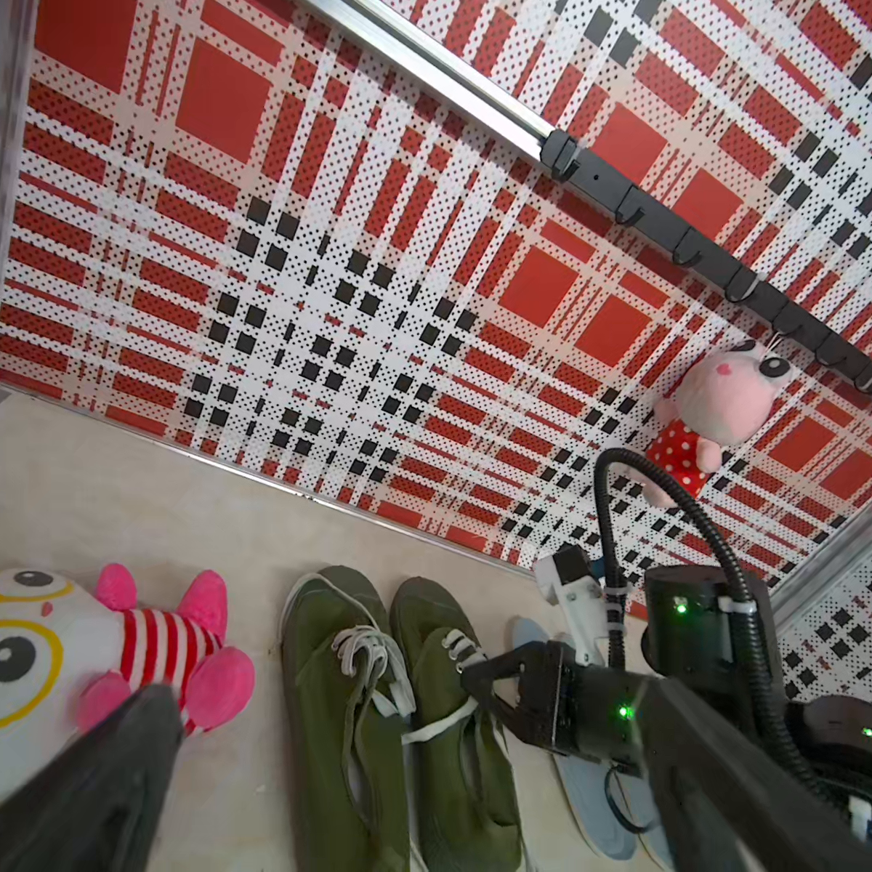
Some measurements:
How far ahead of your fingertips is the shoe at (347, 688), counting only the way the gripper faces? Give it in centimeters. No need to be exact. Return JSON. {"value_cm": 19}
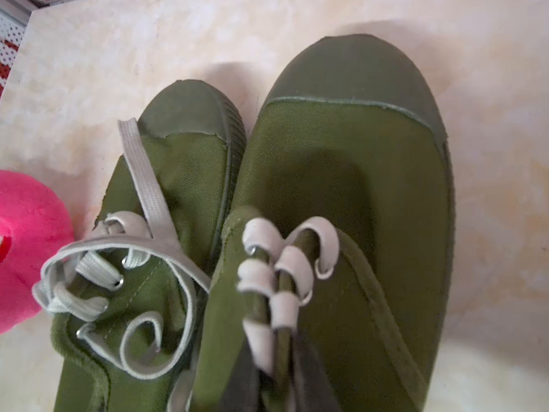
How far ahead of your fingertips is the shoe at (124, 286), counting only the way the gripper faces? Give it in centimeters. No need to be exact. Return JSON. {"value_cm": 4}
